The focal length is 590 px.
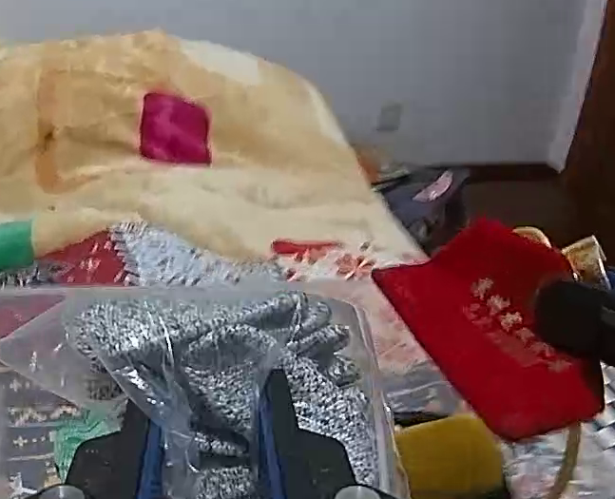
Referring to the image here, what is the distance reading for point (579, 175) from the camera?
7.027ft

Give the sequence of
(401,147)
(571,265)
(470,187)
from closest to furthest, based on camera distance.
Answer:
(571,265), (401,147), (470,187)

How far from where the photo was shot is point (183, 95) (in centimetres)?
65.9

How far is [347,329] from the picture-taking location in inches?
5.79

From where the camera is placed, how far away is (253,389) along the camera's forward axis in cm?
13.0

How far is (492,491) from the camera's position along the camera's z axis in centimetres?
23.2

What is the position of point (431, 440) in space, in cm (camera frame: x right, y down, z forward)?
(5.4, 7.9, 23.4)

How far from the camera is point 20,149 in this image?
55.3 centimetres

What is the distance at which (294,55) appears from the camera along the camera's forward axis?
5.146 ft

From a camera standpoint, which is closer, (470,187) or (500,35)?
(500,35)

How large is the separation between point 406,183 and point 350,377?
1371 millimetres

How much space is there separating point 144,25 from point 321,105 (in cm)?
76.4

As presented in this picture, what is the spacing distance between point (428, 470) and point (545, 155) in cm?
230.6

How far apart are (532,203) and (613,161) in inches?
14.28

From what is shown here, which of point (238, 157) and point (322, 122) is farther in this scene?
point (322, 122)

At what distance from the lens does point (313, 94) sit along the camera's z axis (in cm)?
82.2

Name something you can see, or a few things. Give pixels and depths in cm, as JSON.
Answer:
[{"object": "folded cream blanket", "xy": [80, 143], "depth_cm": 58.1}]

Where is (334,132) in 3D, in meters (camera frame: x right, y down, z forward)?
(0.039, -0.160, 0.793)
